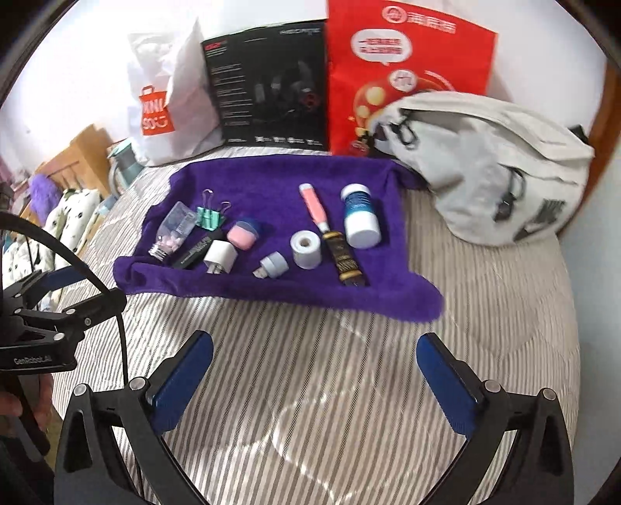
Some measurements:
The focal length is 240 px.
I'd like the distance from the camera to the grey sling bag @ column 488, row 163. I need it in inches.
Estimated at 7.1 in.
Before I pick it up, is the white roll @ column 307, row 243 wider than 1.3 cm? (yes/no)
yes
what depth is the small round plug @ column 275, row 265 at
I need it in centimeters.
Approximately 24.6 cm.
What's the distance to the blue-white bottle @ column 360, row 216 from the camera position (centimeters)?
Looks like 25.2 cm.
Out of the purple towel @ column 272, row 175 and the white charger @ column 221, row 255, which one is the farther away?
The purple towel is the farther one.
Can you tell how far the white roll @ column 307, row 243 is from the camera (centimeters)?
Its depth is about 25.2 cm.
